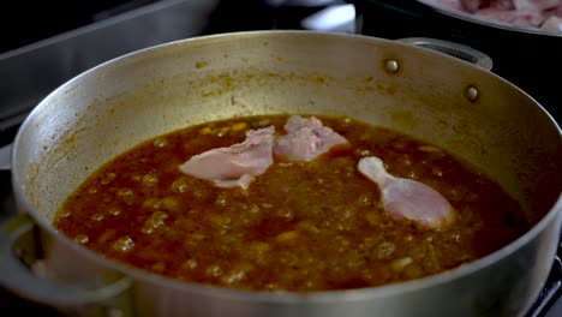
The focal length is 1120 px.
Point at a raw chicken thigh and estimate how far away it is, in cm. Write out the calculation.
Position in the image: (234, 160)
Edges: (185, 173), (271, 148)
Apparent span = √((271 - 185)² + (173 - 148)²) = 90 px
Actual span ≈ 7.9 cm
Distance = focal length · actual span / apparent span = 1120 · 7.9 / 90 = 98.3 cm
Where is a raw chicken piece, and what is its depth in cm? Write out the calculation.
Position in the image: (408, 197)
Edges: (358, 165), (449, 223)
Apparent span = √((449 - 358)² + (223 - 165)²) = 108 px
Actual span ≈ 9.0 cm
Distance = focal length · actual span / apparent span = 1120 · 9.0 / 108 = 93.3 cm
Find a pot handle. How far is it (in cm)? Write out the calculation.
Position in the image: (452, 51)
Edges: (396, 40), (492, 63)
Apparent span = √((492 - 396)² + (63 - 40)²) = 99 px
Actual span ≈ 9.0 cm
Distance = focal length · actual span / apparent span = 1120 · 9.0 / 99 = 101.8 cm
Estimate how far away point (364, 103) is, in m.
1.07
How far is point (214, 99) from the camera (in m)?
1.07
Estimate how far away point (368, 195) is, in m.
0.94
